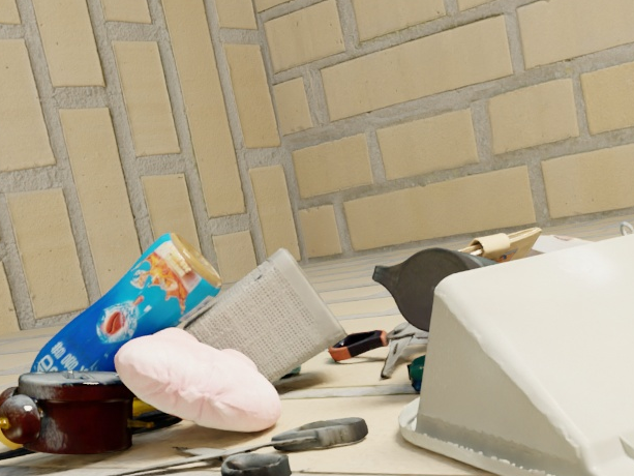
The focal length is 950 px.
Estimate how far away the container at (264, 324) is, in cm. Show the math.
Edge pixels: (190, 334), (294, 258)
True size: about 11.2 cm
Size in the image = sqrt((294 - 190)^2 + (334 - 258)^2) = 129 px
Distance = focal length * true size / size in the image = 950 * 11.2 / 129 = 82.5 cm
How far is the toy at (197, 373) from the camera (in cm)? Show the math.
Edge pixels: (118, 349), (281, 413)
True size: about 12.9 cm
Size in the image = sqrt((281 - 118)^2 + (413 - 349)^2) = 175 px
Distance = focal length * true size / size in the image = 950 * 12.9 / 175 = 70.0 cm
